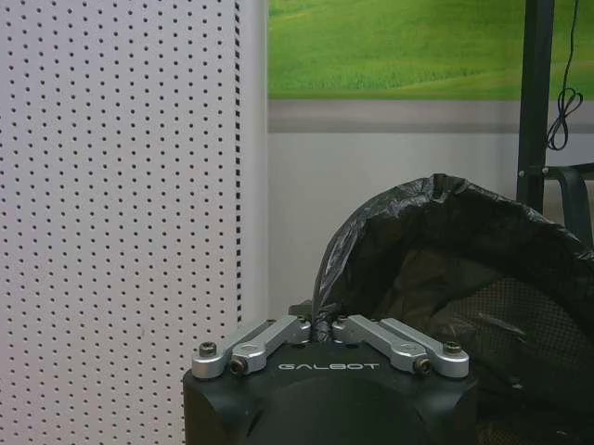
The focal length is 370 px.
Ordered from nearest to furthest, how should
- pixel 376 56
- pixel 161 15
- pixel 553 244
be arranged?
1. pixel 553 244
2. pixel 161 15
3. pixel 376 56

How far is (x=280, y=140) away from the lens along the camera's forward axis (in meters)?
0.950

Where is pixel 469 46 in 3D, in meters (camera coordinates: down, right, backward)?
(-0.476, 0.446, -0.939)

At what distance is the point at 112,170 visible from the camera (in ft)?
1.409

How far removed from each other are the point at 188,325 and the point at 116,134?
24.4 centimetres

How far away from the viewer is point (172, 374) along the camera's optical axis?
0.450m

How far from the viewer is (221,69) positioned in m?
0.424

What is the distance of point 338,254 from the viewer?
20.7 cm

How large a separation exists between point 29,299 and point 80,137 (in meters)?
0.207

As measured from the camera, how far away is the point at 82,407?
0.450 m

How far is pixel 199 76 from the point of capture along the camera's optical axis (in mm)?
424

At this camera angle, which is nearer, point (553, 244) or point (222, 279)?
point (553, 244)

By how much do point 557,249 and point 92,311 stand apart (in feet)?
1.583

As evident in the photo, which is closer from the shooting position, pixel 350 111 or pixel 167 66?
pixel 167 66

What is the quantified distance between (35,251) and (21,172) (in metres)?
0.095

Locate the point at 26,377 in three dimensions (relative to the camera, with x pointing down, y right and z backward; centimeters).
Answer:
(18.3, -33.5, -44.7)

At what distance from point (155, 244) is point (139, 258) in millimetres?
26

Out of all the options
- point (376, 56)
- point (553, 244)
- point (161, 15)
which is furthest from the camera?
point (376, 56)

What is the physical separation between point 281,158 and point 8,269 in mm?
645

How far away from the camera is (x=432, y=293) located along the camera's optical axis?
28.4 cm

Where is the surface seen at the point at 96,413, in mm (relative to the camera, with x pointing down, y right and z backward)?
(230, -251, -451)

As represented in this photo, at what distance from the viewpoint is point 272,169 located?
0.957 metres
